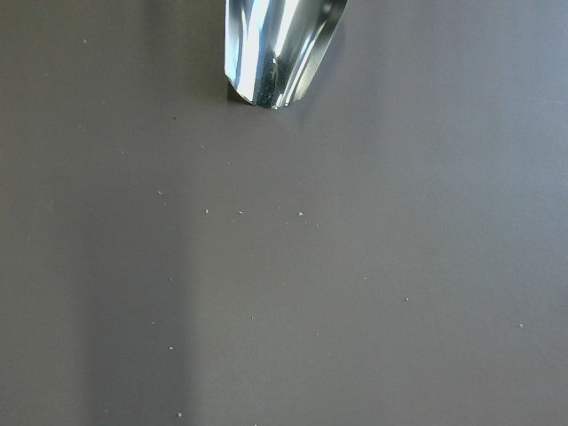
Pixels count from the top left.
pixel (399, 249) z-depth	32.3 centimetres
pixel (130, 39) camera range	31.7 centimetres
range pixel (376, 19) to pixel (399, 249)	18.5 centimetres
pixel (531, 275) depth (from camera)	33.4 centimetres
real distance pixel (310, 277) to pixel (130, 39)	23.1 centimetres
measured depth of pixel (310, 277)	31.7 centimetres
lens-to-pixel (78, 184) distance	31.3 centimetres
